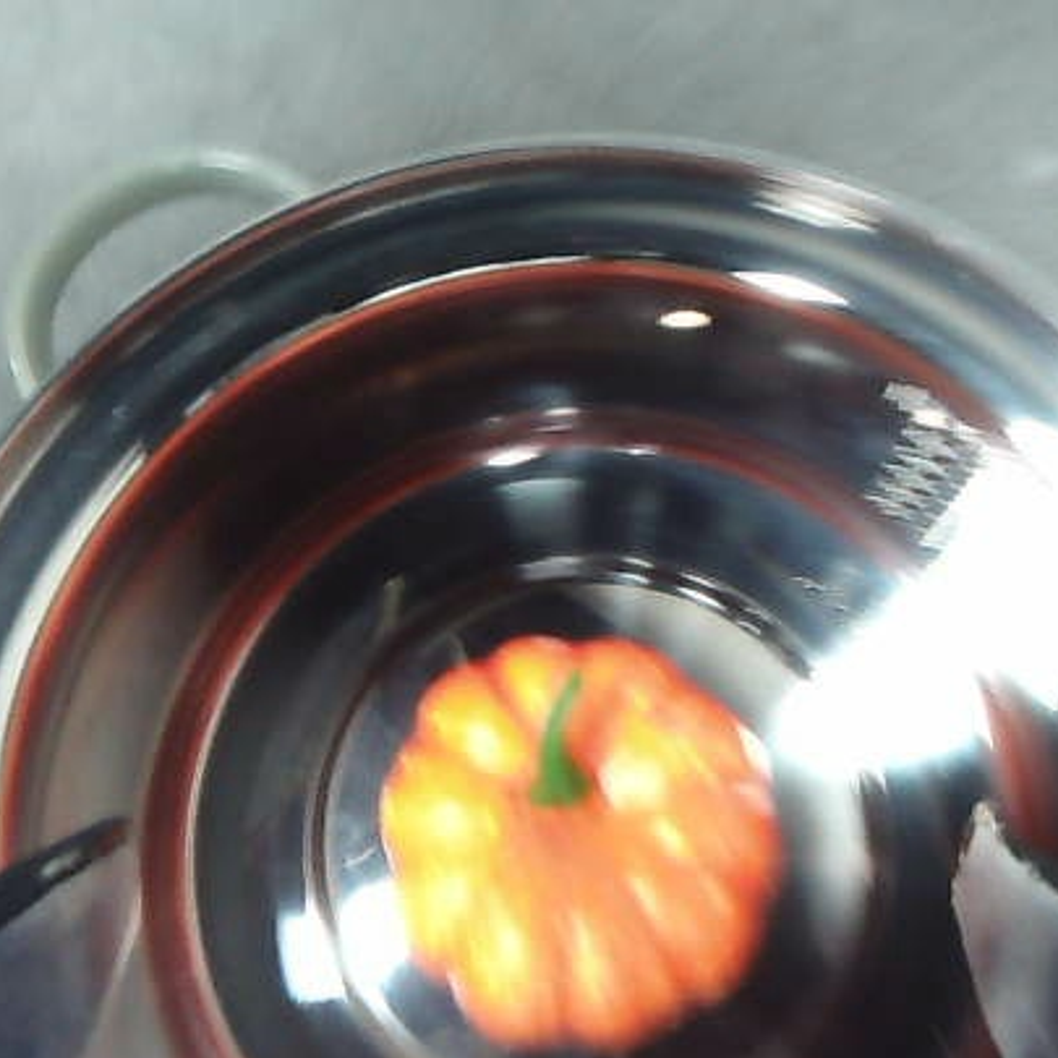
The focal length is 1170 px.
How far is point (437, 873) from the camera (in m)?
0.215
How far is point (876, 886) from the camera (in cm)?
27.6
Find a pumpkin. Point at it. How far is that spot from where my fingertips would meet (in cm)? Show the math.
Where the fingertips would meet: pixel (550, 850), depth ≈ 13.4 cm
Pumpkin: pixel (578, 829), depth ≈ 21.4 cm
Ahead = object depth - fingertip depth = 21.4 - 13.4 = 8.0 cm
Right of the fingertips ≈ 0.5 cm
Down from the fingertips ≈ 1.2 cm
Straight-line distance = √(ahead² + right² + down²) = √(8.0² + 0.5² + 1.2²) = 8.1 cm
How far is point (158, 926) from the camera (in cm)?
24.8
